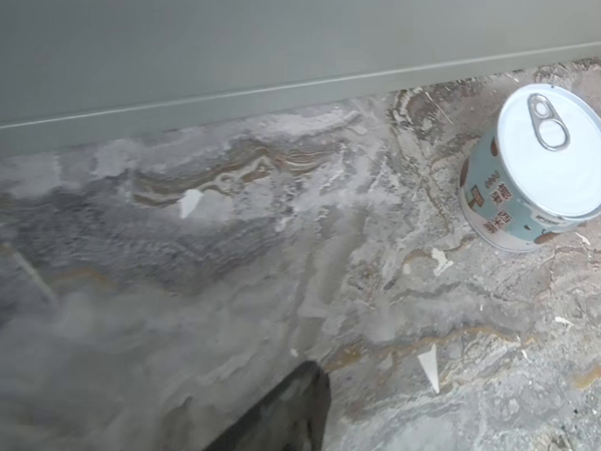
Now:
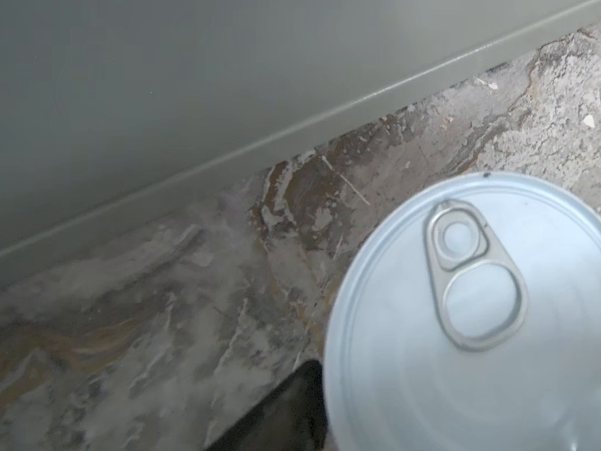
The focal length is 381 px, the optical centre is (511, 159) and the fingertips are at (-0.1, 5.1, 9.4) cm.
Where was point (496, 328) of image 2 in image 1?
[559, 144]
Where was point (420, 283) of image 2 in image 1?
[528, 121]
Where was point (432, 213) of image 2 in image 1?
[530, 97]
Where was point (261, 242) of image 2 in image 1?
[393, 129]
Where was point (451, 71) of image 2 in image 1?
[499, 63]
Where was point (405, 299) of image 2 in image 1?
[523, 125]
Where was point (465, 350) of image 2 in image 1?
[547, 149]
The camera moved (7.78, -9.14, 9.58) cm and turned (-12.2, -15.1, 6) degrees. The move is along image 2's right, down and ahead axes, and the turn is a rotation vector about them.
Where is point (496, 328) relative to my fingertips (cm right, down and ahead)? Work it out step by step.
In image 1: (559, 144)
Lens distortion: small
Without the rotation = (559, 144) rotated by (12.2, 15.1, -6) degrees = (664, 45)
Disparity in y = 45 - 328 = -283 px
Pixels from centre = 45 - 159 = -114 px
Depth = (focal length * move down - pixels from centre * move ahead) / disparity = (381 * (-9.14) - (-114) * 9.58) / (-283) = (-3482.34 - (-1092.12)) / (-283) = -2390.22 / (-283) = 8.4 cm
Right of the camera ~ -0.3 cm
Down from the camera ~ 3.5 cm
Offset = (right, down, depth) - fingertips = (-0.3, 3.5, 8.4) - (-0.1, 5.1, 9.4) = (-0.2, -1.6, -1.0) cm
Is that point where the fingertips would close? no
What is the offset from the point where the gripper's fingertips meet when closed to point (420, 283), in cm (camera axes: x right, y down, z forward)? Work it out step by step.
In image 1: (528, 121)
Lens distortion: small
Without the rotation = (528, 121) rotated by (12.2, 15.1, -6) degrees = (627, 24)
Disparity in y = 24 - 283 = -259 px
Pixels from centre = 24 - 159 = -135 px
Depth = (focal length * move down - pixels from centre * move ahead) / disparity = (381 * (-9.14) - (-135) * 9.58) / (-259) = (-3482.34 - (-1293.3)) / (-259) = -2189.04 / (-259) = 8.5 cm
Right of the camera ~ -2.0 cm
Down from the camera ~ 2.6 cm
Offset = (right, down, depth) - fingertips = (-2.0, 2.6, 8.5) - (-0.1, 5.1, 9.4) = (-1.9, -2.5, -0.9) cm
Is that point where the fingertips would close? no
